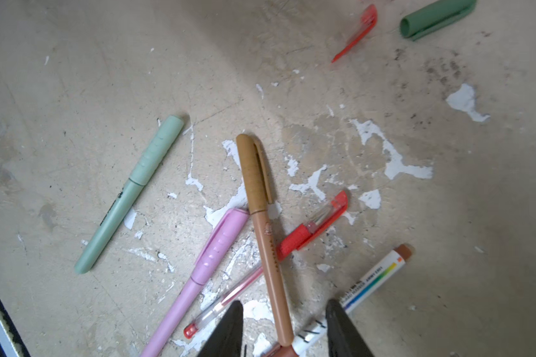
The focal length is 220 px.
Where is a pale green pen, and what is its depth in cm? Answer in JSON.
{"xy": [132, 193], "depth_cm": 16.8}
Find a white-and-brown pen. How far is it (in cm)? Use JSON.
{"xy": [371, 276], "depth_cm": 14.5}
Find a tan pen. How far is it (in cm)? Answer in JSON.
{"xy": [264, 232], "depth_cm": 14.7}
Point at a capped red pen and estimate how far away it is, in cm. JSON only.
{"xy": [309, 229], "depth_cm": 15.2}
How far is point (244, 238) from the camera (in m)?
0.165
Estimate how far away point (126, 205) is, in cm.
16.9
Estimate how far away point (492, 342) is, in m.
0.143
